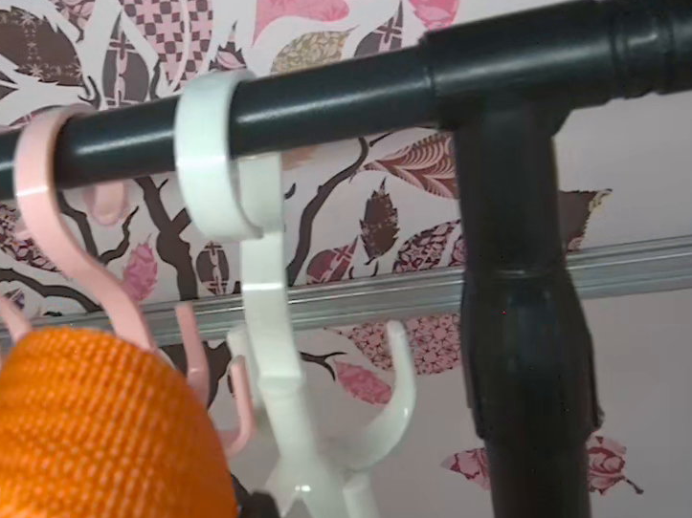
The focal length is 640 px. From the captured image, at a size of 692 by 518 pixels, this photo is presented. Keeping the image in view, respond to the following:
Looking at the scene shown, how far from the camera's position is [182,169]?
15.1cm

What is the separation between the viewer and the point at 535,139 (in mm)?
153

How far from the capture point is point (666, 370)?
0.690m

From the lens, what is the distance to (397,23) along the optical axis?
537 millimetres

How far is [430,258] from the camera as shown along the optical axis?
63.8 centimetres

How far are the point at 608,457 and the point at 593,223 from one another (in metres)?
0.245

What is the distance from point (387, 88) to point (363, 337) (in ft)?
1.772

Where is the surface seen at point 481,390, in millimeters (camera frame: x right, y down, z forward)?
(34, 31, 187)

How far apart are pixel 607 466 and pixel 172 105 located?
0.689 metres

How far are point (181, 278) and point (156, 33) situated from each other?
234mm

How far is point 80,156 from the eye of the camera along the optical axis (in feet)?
0.518

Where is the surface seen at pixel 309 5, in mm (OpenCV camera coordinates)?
(-34, -203, 528)

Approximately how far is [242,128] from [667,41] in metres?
0.092

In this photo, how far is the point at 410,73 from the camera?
150mm

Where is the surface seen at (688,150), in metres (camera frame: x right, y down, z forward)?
(0.280, -0.091, 0.592)

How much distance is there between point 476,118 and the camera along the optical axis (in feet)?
0.501

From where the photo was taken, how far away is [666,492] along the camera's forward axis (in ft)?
2.453
